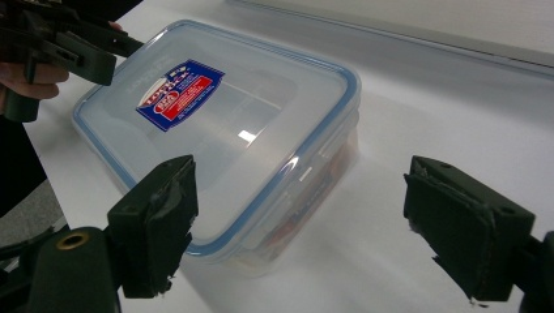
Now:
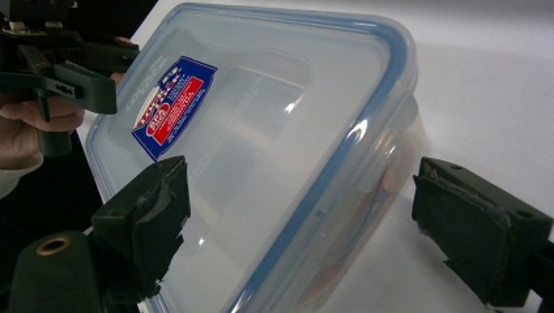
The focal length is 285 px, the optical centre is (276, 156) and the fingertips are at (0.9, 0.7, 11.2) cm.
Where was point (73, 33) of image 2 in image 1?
[73, 11]
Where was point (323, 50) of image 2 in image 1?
[305, 76]
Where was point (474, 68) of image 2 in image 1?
[391, 111]
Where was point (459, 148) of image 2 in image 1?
[377, 159]
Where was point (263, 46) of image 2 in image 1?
[261, 65]
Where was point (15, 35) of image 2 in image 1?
[24, 1]
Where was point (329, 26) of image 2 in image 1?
[310, 62]
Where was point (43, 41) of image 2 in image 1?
[47, 12]
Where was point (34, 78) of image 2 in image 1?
[34, 40]
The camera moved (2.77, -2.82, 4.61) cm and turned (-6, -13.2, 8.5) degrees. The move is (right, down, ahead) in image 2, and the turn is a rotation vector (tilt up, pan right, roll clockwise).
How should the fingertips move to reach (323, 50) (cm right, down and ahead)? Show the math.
Match in image 1: (305, 76)
Lens distortion: small
Corrected for the turn = (305, 76) rotated by (6, 13.2, -8.5) degrees = (361, 29)
Shift in x = 361 - 323 = 38 px
Pixels from centre = 361 - 276 = 85 px
Depth = (focal length * move right - pixels from centre * move ahead) / shift = (285 * 2.77 - 85 * 4.61) / 38 = (789.45 - 391.85) / 38 = 397.6 / 38 = 10.5 cm
Right of the camera = (x - centre x) * depth / focal length = (323 - 276) * 10.5 / 285 = 1.7 cm
Down from the camera = (y - centre y) * depth / focal length = (50 - 156) * 10.5 / 285 = -3.9 cm
From the fingertips = (right, down, depth) - fingertips = (1.7, -3.9, 10.5) - (0.9, 0.7, 11.2) = (0.8, -4.6, -0.7) cm
Between the fingers? no
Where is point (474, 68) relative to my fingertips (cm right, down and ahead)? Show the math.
Match in image 1: (391, 111)
Lens distortion: small
Corrected for the turn = (391, 111) rotated by (6, 13.2, -8.5) degrees = (469, 47)
Shift in y = 47 - 68 = -21 px
Pixels from centre = 47 - 156 = -109 px
Depth = (focal length * move down - pixels from centre * move ahead) / shift = (285 * (-2.82) - (-109) * 4.61) / (-21) = (-803.7 - (-502.49)) / (-21) = -301.21 / (-21) = 14.3 cm
Right of the camera = (x - centre x) * depth / focal length = (474 - 276) * 14.3 / 285 = 9.9 cm
Down from the camera = (y - centre y) * depth / focal length = (68 - 156) * 14.3 / 285 = -4.4 cm
From the fingertips = (right, down, depth) - fingertips = (9.9, -4.4, 14.3) - (0.9, 0.7, 11.2) = (9.0, -5.1, 3.1) cm
Between the fingers? no
